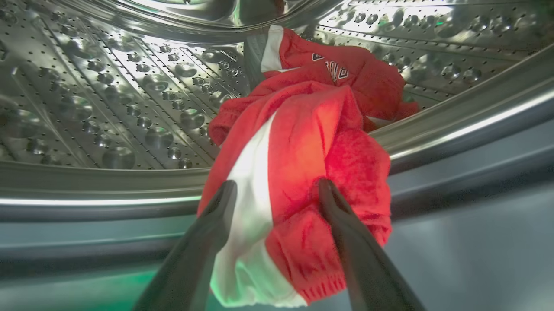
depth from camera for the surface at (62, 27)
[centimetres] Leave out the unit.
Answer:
23.6
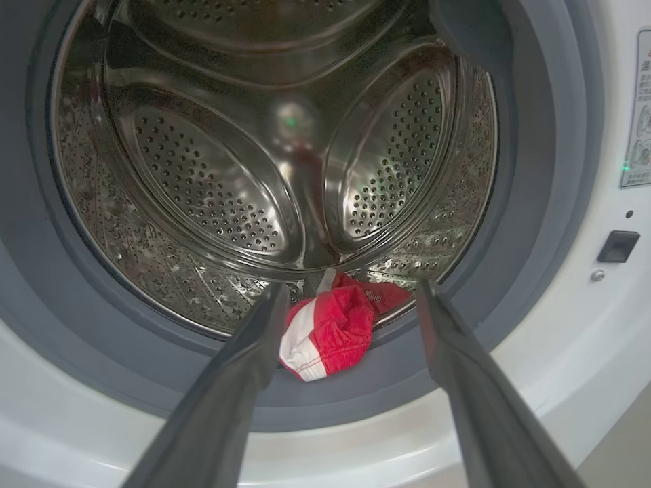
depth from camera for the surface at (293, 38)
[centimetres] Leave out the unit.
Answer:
43.3
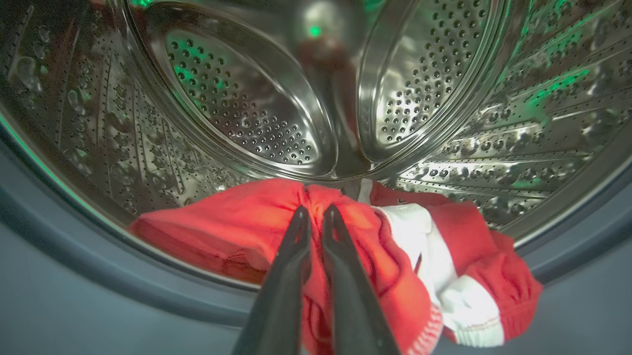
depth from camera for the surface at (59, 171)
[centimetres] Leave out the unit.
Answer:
13.6
